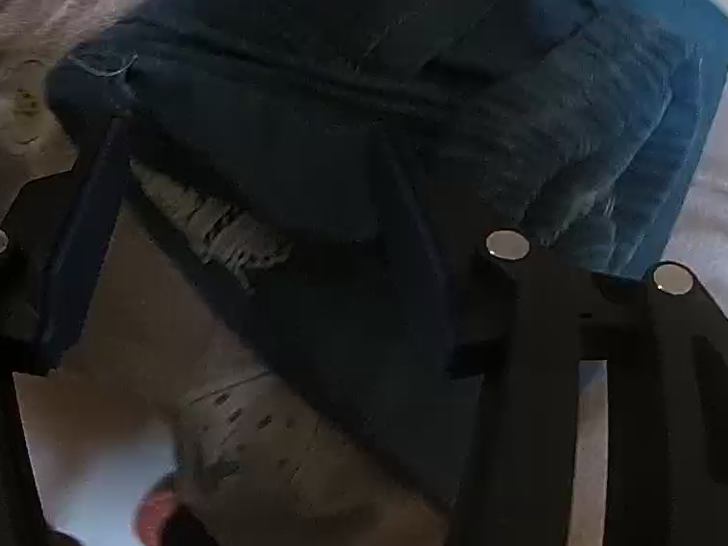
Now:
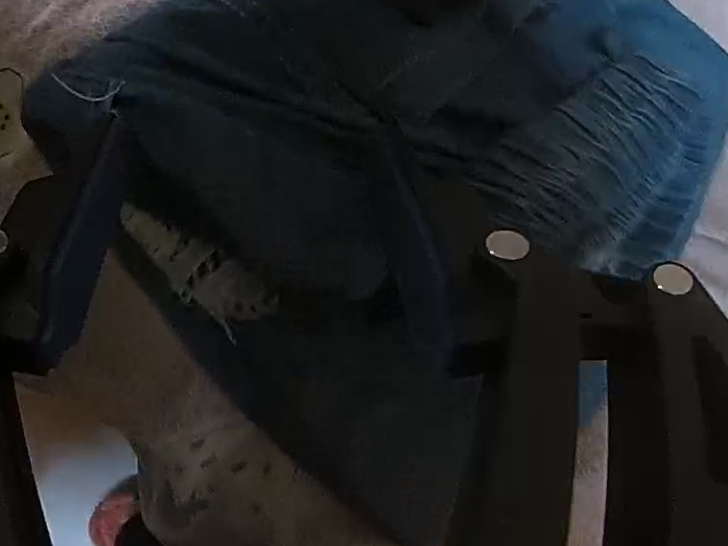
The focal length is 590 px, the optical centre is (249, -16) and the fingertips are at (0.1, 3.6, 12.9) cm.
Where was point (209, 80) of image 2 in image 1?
[215, 50]
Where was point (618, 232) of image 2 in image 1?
[608, 175]
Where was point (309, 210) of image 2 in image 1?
[309, 162]
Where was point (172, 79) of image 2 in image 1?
[180, 52]
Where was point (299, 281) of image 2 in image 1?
[308, 232]
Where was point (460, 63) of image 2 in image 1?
[447, 22]
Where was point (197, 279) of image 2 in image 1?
[213, 235]
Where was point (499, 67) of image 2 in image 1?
[487, 27]
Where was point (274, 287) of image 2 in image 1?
[286, 237]
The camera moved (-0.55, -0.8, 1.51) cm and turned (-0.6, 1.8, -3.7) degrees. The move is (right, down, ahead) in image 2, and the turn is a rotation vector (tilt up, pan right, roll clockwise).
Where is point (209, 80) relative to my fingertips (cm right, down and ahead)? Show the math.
Same point in image 1: (215, 50)
Lens distortion: small
With the camera's turn undone = (215, 50) rotated by (0.6, -1.8, 3.7) degrees = (192, 41)
Disparity in y = 41 − 80 = -39 px
Pixels from centre = 41 − (-16) = 57 px
Depth = (focal length × move down − pixels from centre × move ahead) ÷ disparity = (590 × (-0.8) − 57 × 1.51) ÷ (-39) = (-472 − 86.07) ÷ (-39) = -558.07 ÷ (-39) = 14.3 cm
Right of the camera = (x − centre x) × depth ÷ focal length = (209 − 249) × 14.3 ÷ 590 = -1.0 cm
Down from the camera = (y − centre y) × depth ÷ focal length = (80 − (-16)) × 14.3 ÷ 590 = 2.3 cm
Offset = (right, down, depth) − fingertips = (-1.0, 2.3, 14.3) − (0.1, 3.6, 12.9) = (-1.1, -1.3, 1.4) cm
Would the fingertips close on that exact spot? no
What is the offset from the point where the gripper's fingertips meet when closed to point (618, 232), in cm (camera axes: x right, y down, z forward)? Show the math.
Same point in image 1: (608, 175)
Lens distortion: too large to triangulate
Depth ≈ 12.9 cm
Right of the camera ≈ 10.2 cm
Down from the camera ≈ 6.8 cm
Offset = (right, down, depth) − fingertips = (10.2, 6.8, 12.9) − (0.1, 3.6, 12.9) = (10.1, 3.2, 0.0) cm
Would the fingertips close on that exact spot? no
